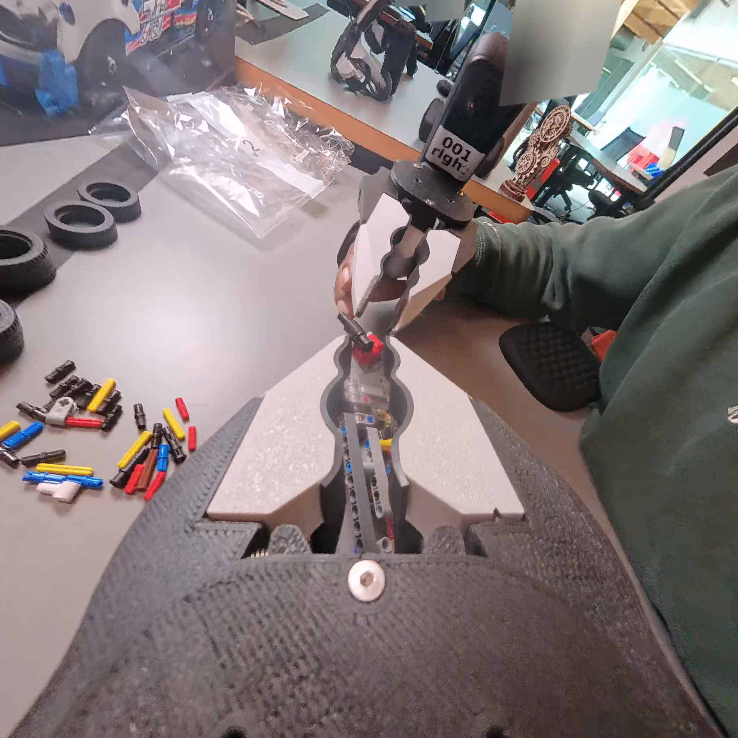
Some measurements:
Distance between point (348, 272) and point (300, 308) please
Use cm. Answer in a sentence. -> A straight line from point (348, 272) to point (300, 308) would be 10.2 centimetres long.
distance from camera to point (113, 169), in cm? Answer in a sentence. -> Along the camera's viewing axis, point (113, 169) is 31.3 centimetres out.
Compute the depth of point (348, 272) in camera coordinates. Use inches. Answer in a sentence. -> Looking through the camera, point (348, 272) is about 8.6 inches away.
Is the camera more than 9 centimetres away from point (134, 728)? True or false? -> False
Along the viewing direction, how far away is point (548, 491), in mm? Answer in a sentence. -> The estimated depth of point (548, 491) from the camera is 69 millimetres.
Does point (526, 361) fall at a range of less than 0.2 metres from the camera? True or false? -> False
